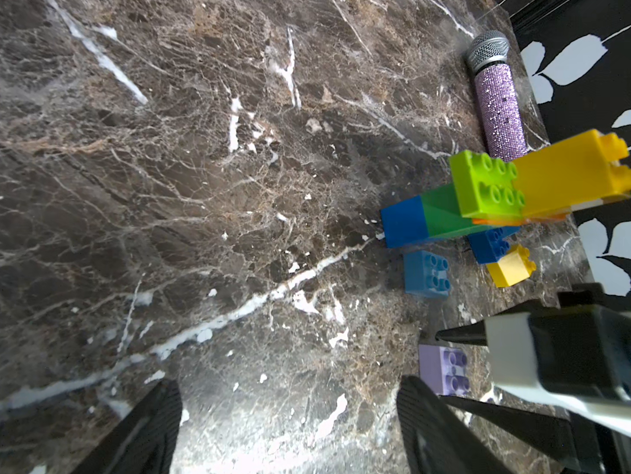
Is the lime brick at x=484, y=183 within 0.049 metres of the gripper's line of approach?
No
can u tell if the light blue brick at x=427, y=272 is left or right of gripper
Right
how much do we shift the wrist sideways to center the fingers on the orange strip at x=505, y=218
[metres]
Right 0.126 metres
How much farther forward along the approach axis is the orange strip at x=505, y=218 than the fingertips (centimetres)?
About 8.7 centimetres
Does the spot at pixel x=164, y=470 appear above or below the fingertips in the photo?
Below
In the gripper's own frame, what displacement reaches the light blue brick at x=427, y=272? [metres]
Right 0.116 metres, down 0.052 metres, forward 0.132 metres
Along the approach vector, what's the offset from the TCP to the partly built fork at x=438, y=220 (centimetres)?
About 12.3 centimetres
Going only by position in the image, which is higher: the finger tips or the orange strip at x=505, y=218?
The orange strip at x=505, y=218
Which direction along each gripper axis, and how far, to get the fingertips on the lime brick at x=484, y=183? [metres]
Right 0.103 metres, up 0.038 metres, forward 0.081 metres
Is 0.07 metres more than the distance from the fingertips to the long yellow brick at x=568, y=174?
No
